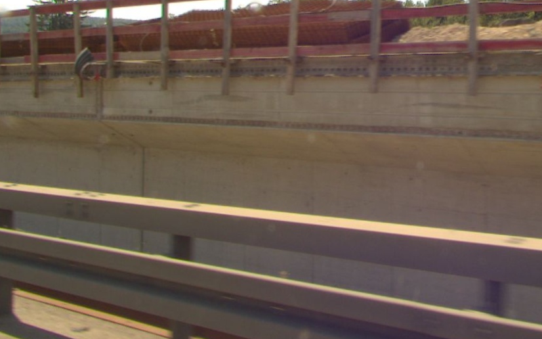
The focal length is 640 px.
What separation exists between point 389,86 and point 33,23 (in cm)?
923

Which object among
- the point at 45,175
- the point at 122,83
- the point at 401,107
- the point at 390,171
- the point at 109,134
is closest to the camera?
the point at 401,107

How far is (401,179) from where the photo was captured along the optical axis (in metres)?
10.9

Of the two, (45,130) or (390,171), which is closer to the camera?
(390,171)

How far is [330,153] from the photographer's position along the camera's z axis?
11.4m

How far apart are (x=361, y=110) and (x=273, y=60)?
2.00 metres

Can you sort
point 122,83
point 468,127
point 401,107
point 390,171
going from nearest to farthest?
point 468,127, point 401,107, point 390,171, point 122,83

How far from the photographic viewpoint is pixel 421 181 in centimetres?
1065

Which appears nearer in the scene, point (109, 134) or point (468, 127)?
point (468, 127)

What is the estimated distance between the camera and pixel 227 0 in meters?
11.6

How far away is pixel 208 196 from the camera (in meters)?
14.2

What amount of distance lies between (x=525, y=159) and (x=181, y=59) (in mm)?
6866

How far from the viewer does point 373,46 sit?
955 centimetres

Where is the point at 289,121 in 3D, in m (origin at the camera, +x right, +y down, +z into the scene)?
(0.33, -0.77, 11.05)

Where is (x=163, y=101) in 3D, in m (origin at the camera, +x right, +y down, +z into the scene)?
(-2.03, -1.29, 13.12)

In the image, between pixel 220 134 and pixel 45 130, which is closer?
pixel 220 134

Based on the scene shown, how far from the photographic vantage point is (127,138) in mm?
15177

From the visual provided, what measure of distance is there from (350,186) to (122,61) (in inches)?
216

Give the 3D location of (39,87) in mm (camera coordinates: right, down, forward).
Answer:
(-5060, -1821, 15655)

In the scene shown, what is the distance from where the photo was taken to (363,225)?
455 inches

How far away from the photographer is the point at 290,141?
1152 cm

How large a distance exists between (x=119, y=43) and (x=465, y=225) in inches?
370

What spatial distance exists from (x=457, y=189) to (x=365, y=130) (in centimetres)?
181
